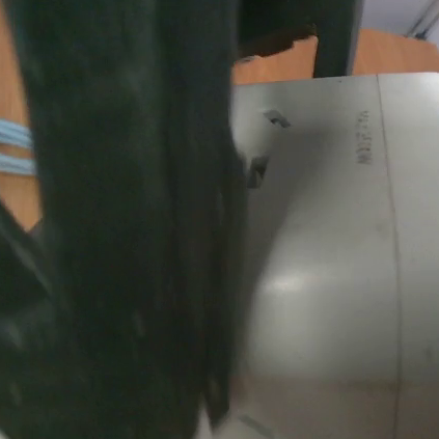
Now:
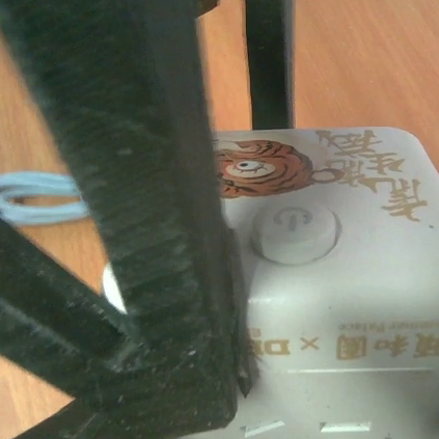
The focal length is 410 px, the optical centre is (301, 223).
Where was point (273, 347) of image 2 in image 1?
moved
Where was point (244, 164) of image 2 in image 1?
moved
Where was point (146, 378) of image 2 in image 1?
on the gripper
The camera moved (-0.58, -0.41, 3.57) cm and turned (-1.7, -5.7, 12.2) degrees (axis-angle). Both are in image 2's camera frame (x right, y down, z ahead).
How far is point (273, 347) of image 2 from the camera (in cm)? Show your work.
Same point in image 1: it moved, so can't triangulate
Depth ≈ 5.5 cm
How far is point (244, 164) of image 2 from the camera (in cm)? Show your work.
Same point in image 1: it moved, so can't triangulate
Depth ≈ 7.7 cm
